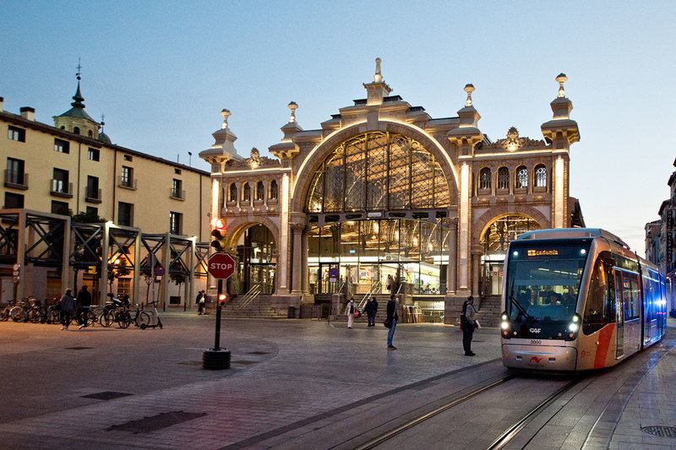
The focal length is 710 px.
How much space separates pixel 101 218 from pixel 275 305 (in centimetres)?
1905

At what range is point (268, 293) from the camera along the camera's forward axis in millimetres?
46781

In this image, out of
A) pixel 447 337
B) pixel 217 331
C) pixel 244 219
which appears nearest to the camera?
pixel 217 331

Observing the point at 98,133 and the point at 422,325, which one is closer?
the point at 422,325

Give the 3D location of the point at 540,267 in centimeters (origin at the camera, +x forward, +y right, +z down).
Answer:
(1487, 426, 89)

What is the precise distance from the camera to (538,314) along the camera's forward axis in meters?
14.4

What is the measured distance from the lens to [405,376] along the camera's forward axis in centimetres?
1440

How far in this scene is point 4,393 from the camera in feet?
36.3

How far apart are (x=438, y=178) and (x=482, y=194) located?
10.3 feet

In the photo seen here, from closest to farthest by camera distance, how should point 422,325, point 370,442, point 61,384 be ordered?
point 370,442
point 61,384
point 422,325

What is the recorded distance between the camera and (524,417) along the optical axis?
976cm

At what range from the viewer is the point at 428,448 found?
777cm

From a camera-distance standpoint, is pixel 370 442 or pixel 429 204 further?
pixel 429 204

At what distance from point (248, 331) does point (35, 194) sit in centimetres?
2837

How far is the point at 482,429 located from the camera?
29.2 feet

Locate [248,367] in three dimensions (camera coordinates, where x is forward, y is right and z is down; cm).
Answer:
(1527, -193, 309)

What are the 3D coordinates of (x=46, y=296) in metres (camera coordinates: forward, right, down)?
(50.50, -20.90, 5.14)

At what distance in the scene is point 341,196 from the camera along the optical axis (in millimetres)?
42188

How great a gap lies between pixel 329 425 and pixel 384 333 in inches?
774

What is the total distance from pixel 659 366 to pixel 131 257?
45460mm

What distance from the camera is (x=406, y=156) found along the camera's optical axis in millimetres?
40406

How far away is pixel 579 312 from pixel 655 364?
5.13 metres
